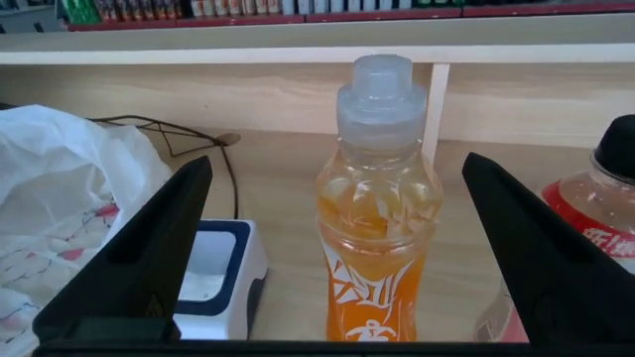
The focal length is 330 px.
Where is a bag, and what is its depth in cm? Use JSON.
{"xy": [84, 172], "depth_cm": 49.2}
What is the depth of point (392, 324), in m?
0.201
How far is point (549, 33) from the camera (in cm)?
35.5
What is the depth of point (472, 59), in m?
0.341
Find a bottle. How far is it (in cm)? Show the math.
Pixel: (380, 193)
Endpoints: (317, 197), (442, 197)
Apparent size = 442 − 317 = 125 px
Actual size ≈ 6.0 cm
Distance = focal length × actual size / apparent size = 330 × 6.0 / 125 = 15.8 cm
